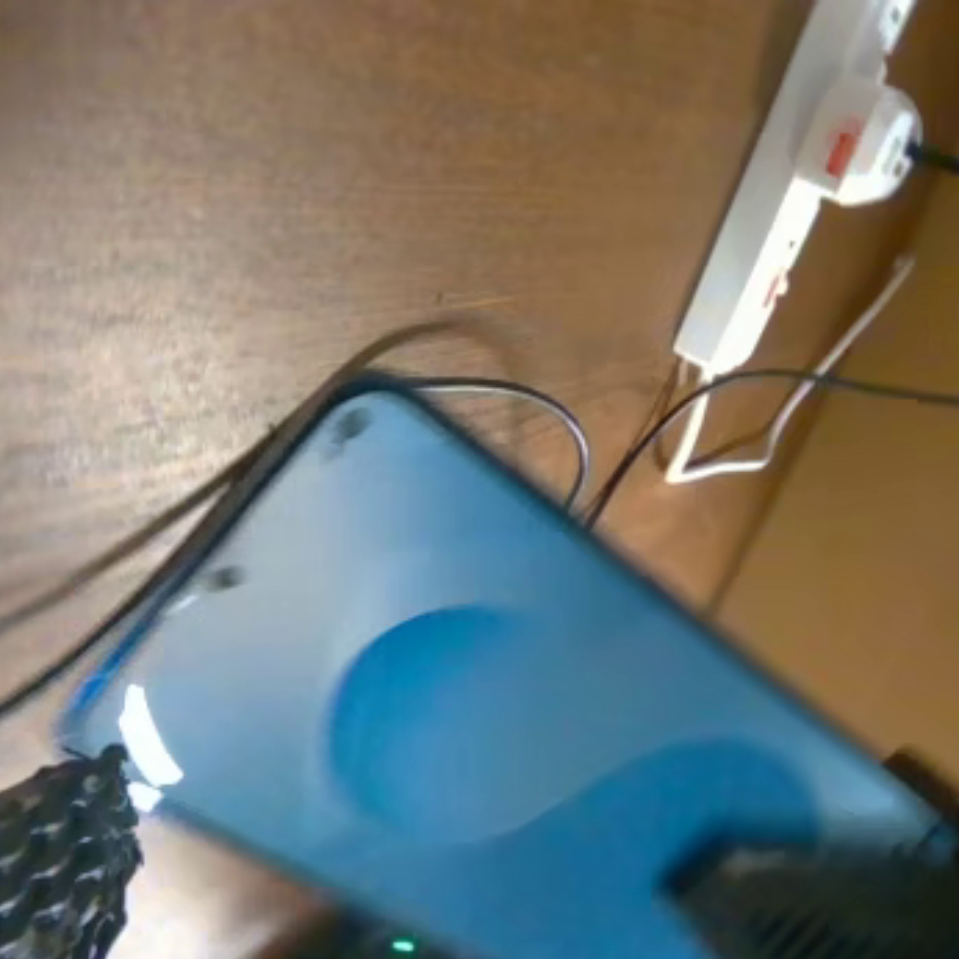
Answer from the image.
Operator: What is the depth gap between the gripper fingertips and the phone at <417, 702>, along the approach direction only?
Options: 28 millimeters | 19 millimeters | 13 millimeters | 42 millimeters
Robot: 42 millimeters
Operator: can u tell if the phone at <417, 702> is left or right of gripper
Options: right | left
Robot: left
